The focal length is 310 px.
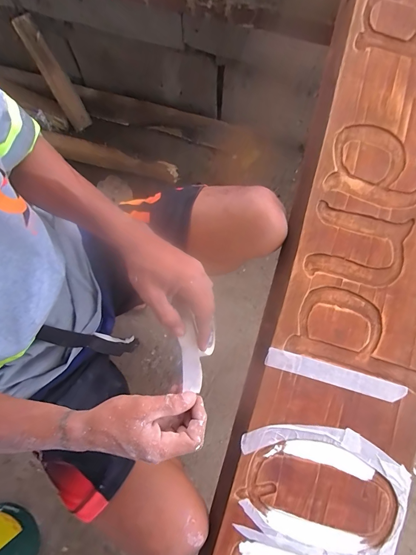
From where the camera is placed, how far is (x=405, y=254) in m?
0.39

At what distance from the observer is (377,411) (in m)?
0.39

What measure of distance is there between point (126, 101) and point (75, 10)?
21.2 cm

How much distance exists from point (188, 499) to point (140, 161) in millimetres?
747

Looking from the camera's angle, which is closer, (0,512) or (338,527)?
(338,527)

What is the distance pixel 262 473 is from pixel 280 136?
2.786ft

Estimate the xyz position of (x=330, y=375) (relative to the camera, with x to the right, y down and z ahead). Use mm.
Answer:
(158, 126, 394)

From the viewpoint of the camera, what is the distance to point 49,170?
0.38 meters

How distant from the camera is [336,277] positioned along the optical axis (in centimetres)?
40.1

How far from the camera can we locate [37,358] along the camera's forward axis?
45.7 cm

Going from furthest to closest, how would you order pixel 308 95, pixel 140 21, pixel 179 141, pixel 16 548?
1. pixel 179 141
2. pixel 308 95
3. pixel 140 21
4. pixel 16 548

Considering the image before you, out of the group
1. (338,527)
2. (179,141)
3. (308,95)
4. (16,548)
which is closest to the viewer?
(338,527)

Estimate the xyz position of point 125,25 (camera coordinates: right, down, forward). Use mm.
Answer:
(-185, -562, 708)

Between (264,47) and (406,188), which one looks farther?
(264,47)

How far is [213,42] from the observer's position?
0.70 m

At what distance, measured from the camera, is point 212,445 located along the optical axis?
690 millimetres

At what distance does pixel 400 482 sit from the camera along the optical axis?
1.253ft

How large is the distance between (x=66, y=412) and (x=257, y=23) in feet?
2.21

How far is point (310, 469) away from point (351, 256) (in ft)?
0.91

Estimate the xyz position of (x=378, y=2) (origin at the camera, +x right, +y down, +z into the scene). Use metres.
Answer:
(0.219, -0.352, 0.406)

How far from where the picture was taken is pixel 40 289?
0.37 m

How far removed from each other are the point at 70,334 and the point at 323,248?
37.1cm

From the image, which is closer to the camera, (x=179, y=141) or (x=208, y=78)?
(x=208, y=78)
